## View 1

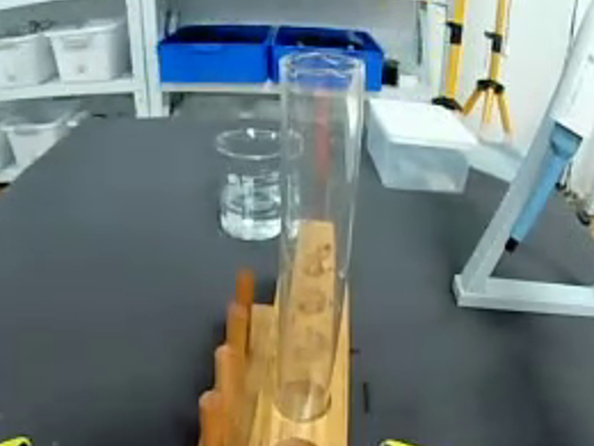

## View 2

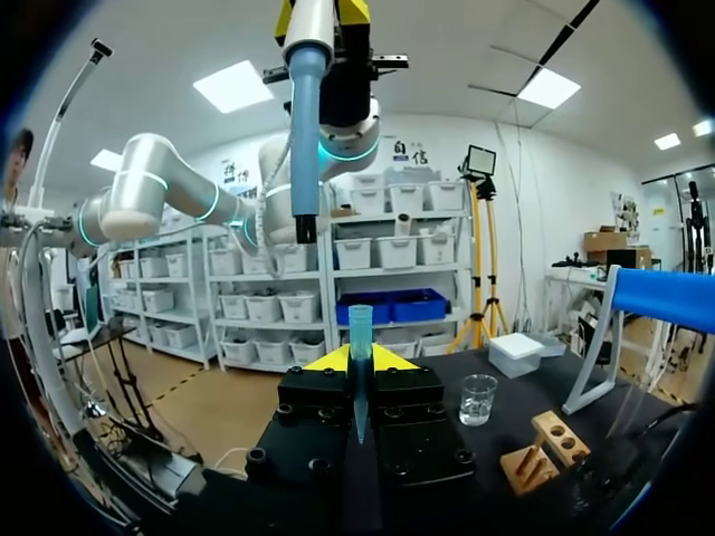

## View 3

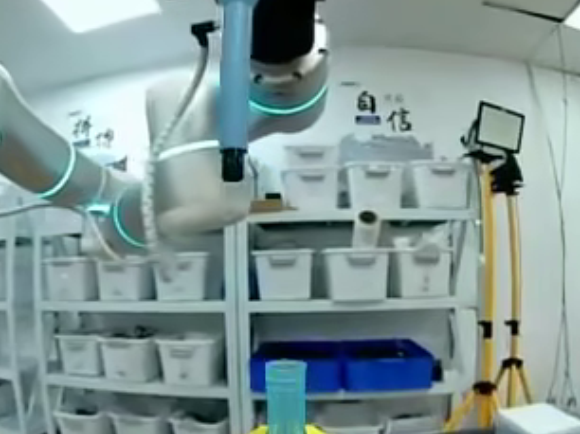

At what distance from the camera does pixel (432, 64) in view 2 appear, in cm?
140.7 centimeters
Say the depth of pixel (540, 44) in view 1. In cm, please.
212.9 centimeters
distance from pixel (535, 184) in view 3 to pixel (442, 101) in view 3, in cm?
82.7 centimeters
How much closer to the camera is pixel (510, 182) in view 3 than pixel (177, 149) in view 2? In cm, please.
30.8 centimeters
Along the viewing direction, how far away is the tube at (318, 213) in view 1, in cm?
12.5 centimeters
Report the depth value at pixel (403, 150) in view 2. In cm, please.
226.8 centimeters
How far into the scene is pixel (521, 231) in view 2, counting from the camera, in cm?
216.4 centimeters
